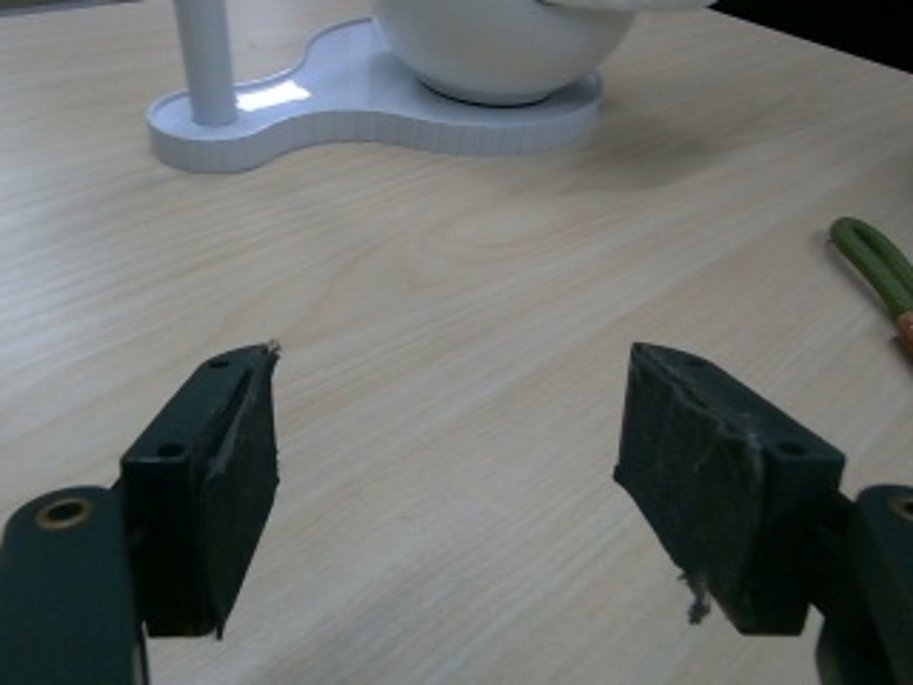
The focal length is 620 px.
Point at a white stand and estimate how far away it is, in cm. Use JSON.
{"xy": [352, 98], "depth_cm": 29.8}
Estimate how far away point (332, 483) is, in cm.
16.2
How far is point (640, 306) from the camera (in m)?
0.224
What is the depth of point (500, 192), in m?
0.275
